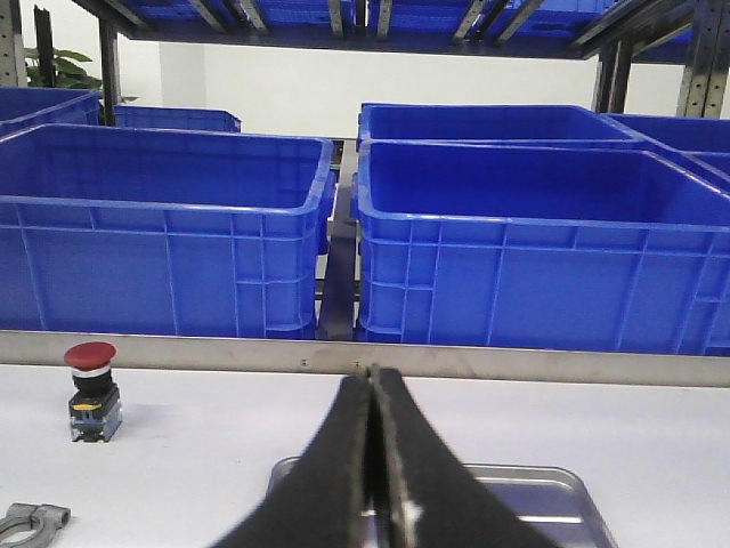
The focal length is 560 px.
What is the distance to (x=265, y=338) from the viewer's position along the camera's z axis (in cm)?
59.4

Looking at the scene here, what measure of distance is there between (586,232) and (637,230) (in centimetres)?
4.6

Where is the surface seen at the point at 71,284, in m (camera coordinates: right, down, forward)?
(-0.295, 0.024, 0.575)

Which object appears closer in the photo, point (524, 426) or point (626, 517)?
point (626, 517)

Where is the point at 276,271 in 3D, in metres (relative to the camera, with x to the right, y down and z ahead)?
(-0.085, 0.010, 0.562)

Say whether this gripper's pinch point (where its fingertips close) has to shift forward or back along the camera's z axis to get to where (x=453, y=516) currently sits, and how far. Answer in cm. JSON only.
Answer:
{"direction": "back", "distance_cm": 5.0}

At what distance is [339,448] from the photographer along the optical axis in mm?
83

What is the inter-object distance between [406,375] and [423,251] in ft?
0.455

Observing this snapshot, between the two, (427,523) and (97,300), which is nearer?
(427,523)

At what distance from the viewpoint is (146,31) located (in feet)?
7.225

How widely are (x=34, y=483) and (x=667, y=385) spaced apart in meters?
0.592

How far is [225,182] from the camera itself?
832 millimetres

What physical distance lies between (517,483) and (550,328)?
19.8 cm

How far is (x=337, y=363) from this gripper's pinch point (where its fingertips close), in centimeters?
48.2

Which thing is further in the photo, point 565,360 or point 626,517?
point 565,360

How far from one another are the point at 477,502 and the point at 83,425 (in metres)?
0.472

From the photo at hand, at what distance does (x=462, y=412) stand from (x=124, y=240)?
36.5 centimetres

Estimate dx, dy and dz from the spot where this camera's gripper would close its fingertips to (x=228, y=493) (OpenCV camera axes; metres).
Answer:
(-0.100, 0.139, 0.299)

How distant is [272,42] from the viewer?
221.0cm

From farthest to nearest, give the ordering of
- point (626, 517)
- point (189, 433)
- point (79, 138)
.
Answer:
point (79, 138) > point (189, 433) > point (626, 517)

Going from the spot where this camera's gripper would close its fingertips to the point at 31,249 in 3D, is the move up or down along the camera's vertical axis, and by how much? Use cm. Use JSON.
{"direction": "up", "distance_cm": 4.3}

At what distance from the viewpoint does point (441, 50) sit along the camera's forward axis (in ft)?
7.183

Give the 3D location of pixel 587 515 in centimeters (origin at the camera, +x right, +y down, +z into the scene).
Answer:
(15.9, 17.8, 39.7)

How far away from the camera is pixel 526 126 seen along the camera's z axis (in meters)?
1.088

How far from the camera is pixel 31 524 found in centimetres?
37.0

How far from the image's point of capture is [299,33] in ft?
7.203

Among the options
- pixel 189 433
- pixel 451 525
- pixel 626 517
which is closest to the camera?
pixel 451 525
